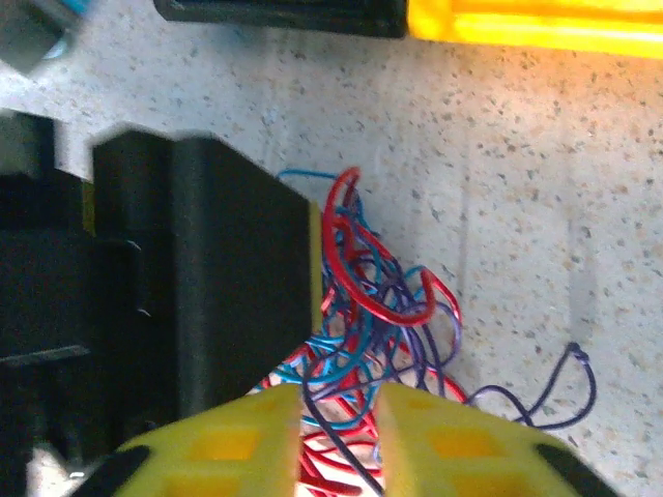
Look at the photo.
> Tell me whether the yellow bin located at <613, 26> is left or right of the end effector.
right
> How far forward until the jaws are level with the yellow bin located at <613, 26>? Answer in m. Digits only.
0.071
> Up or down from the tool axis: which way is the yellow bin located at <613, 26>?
up
